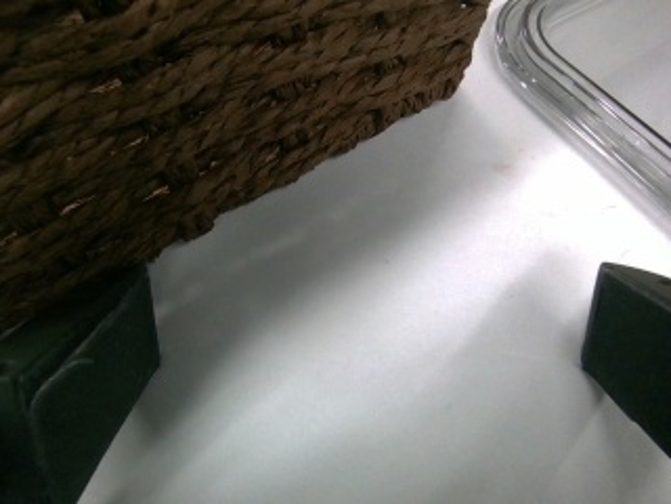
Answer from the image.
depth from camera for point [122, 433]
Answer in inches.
Around 3 inches.
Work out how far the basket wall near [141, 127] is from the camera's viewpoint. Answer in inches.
Around 3 inches.
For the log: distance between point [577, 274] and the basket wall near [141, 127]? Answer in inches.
Around 4 inches.
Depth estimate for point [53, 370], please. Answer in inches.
Around 2 inches.
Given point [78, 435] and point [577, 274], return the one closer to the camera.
Point [78, 435].
